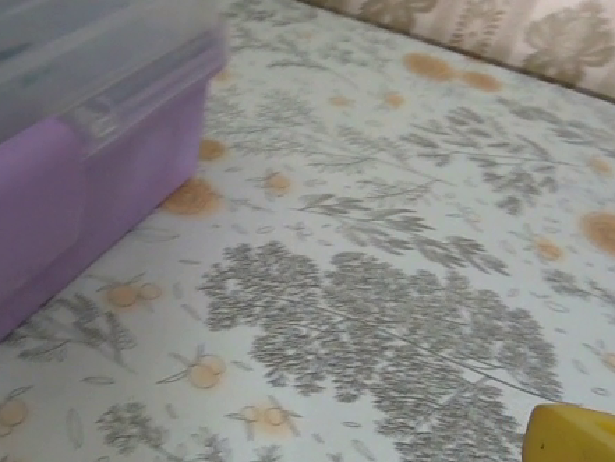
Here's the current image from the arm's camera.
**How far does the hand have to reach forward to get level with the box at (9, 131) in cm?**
7.8 cm.

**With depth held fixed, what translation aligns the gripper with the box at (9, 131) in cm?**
6.7 cm to the left; 3.2 cm up.

